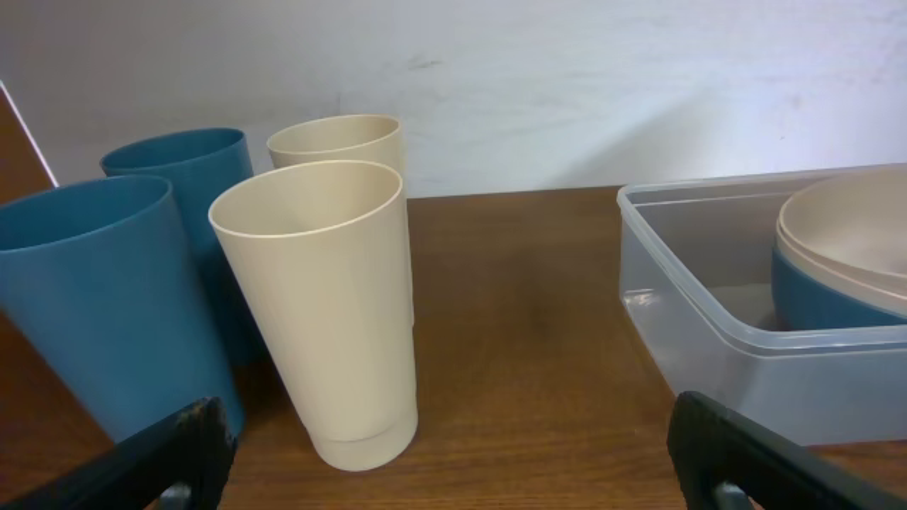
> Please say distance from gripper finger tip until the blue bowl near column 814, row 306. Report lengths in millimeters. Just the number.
304
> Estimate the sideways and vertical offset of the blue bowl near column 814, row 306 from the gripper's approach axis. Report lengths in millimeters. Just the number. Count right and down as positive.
231, 85
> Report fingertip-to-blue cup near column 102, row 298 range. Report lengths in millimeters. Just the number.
199
